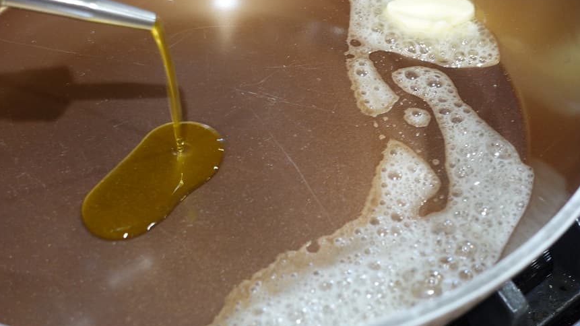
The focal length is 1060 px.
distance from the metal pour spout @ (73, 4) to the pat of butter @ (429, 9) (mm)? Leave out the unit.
150

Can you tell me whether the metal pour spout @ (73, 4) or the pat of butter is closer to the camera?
metal pour spout

